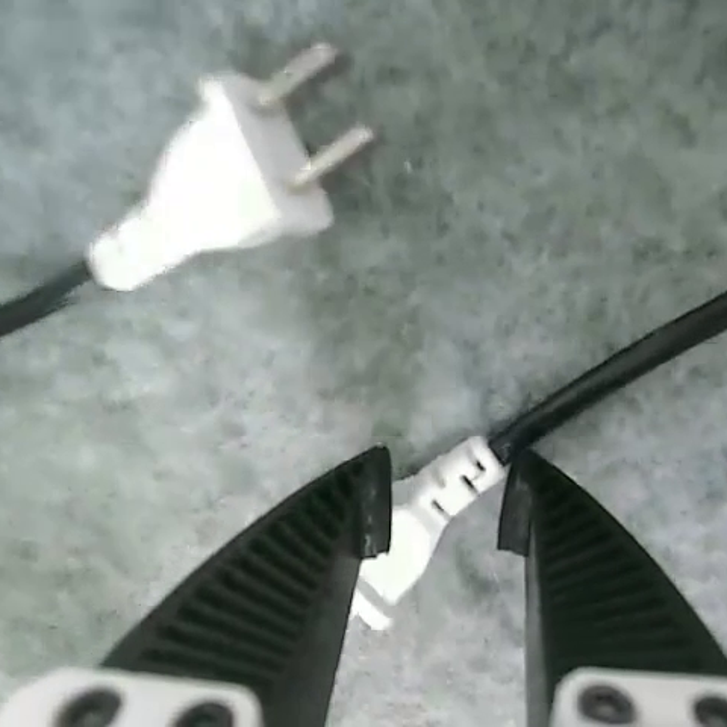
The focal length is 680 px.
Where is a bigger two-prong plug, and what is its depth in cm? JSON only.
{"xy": [221, 182], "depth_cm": 9.9}
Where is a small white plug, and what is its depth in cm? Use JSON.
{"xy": [424, 523], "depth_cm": 12.5}
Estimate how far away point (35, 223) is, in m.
0.116
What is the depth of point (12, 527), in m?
0.140
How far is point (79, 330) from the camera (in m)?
0.122
